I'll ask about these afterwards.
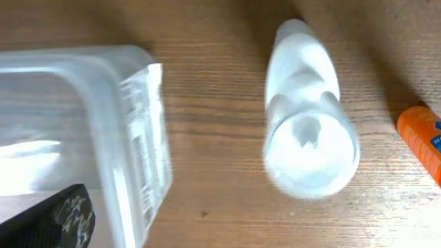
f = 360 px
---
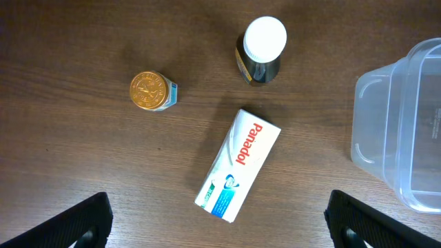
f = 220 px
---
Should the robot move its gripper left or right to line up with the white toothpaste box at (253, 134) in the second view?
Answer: right
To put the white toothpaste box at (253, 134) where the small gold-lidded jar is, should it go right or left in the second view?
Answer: left
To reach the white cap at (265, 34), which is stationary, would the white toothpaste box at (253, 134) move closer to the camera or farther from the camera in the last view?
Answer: closer
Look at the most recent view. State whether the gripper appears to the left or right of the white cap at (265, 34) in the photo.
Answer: left
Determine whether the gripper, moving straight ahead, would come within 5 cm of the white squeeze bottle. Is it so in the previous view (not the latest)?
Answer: yes
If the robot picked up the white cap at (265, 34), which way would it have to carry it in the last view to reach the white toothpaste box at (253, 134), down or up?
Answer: down
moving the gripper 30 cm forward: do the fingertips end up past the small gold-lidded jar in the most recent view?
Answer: yes
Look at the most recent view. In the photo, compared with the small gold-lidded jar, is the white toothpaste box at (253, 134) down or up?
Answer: down
